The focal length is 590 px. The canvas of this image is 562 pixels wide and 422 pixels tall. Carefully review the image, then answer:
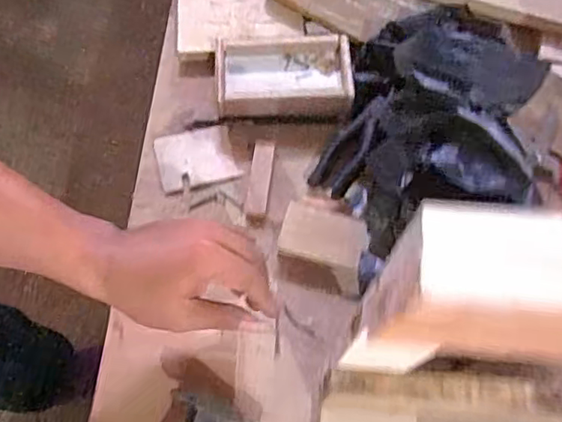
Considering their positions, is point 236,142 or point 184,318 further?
point 236,142

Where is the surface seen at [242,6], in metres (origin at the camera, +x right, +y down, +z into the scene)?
(-0.045, -0.238, 0.659)

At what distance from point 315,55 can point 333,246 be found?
0.707 feet

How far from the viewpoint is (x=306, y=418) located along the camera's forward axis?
0.532m

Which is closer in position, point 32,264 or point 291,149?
point 32,264

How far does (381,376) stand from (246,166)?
264mm

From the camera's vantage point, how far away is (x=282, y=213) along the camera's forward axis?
590mm

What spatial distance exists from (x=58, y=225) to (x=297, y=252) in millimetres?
229

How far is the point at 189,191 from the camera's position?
1.964 feet

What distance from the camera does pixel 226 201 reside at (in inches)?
23.53

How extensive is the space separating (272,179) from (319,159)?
0.053 meters

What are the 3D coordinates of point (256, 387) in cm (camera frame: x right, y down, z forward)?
(-2.2, 15.5, 53.6)

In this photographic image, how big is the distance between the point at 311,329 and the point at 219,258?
163mm

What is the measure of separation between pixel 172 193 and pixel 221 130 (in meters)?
0.086

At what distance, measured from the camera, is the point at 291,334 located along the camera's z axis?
1.819 ft

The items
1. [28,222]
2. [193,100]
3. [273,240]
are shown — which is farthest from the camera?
[193,100]

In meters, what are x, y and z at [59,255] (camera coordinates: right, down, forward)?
(-0.160, 0.031, 0.426)

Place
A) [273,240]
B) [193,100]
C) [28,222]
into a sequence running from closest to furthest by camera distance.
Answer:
1. [28,222]
2. [273,240]
3. [193,100]

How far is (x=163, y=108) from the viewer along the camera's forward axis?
62.8cm

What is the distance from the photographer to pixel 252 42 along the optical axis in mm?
642

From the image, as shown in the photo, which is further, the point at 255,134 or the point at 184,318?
the point at 255,134

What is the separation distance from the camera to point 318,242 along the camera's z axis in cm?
56.8

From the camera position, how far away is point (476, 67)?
50.7cm
